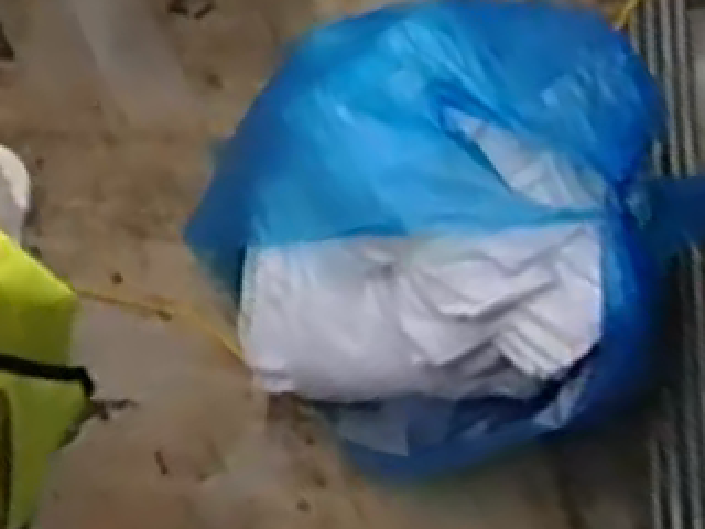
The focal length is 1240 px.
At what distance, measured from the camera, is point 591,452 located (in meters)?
1.69

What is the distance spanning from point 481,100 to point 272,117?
0.811 ft

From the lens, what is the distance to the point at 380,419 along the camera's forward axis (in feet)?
5.10

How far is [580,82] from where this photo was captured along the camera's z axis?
1.34 metres

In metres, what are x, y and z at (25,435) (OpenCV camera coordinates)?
(-0.169, 0.089, 0.632)

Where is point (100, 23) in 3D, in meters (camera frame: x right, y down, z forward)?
(-0.350, -0.337, 1.687)

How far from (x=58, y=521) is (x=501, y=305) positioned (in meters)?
0.59

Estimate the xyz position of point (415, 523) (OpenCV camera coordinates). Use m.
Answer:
(0.069, 0.313, 1.581)

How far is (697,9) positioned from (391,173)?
2.512ft

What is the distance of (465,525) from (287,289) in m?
0.38

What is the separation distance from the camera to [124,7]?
1.70 metres

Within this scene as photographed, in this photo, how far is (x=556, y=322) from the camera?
133.2 centimetres

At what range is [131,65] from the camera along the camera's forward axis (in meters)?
1.68

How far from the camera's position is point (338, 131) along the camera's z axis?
135.4 centimetres

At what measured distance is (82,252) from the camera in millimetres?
1621

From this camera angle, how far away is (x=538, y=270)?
52.34 inches
